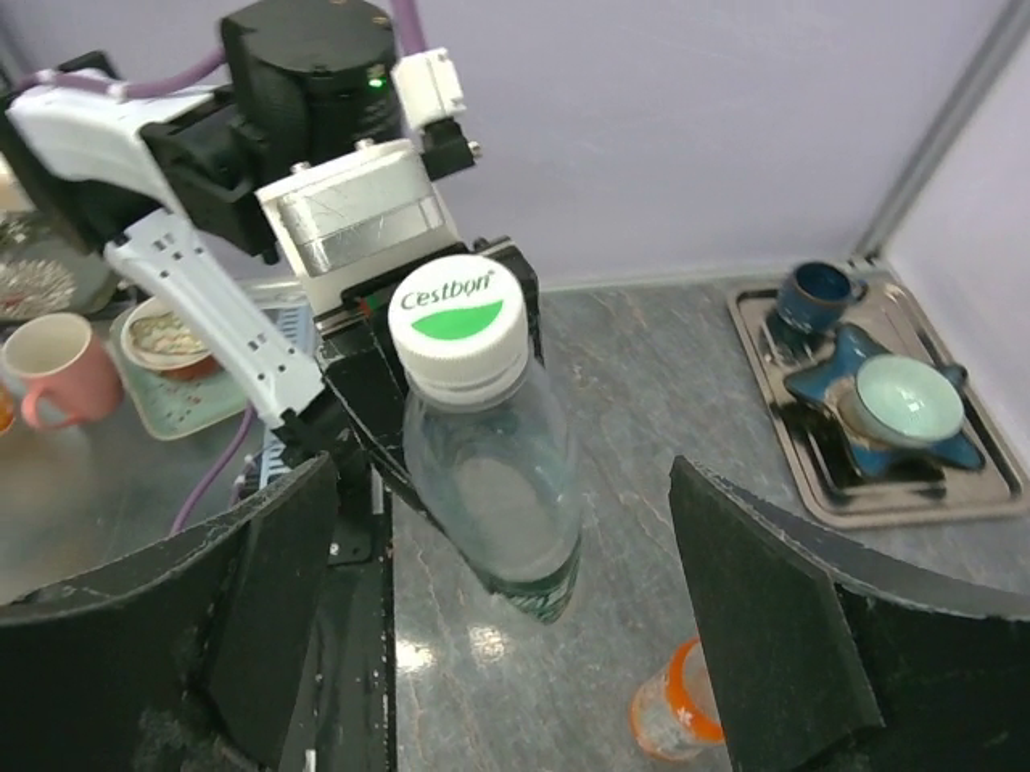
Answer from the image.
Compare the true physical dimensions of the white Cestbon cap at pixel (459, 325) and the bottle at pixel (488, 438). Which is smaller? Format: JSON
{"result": "white Cestbon cap"}
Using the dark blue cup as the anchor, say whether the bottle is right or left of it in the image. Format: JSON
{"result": "left"}
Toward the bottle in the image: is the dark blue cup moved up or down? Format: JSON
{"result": "down"}
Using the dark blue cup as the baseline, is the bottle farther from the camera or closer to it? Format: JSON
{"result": "closer"}
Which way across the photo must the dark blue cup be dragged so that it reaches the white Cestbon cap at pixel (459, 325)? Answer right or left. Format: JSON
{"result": "left"}
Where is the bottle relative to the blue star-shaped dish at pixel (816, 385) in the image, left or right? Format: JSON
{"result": "left"}
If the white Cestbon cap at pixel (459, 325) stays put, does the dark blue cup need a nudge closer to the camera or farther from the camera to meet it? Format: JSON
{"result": "closer"}
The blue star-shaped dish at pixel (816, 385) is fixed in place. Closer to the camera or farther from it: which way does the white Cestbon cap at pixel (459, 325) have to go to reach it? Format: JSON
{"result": "farther"}
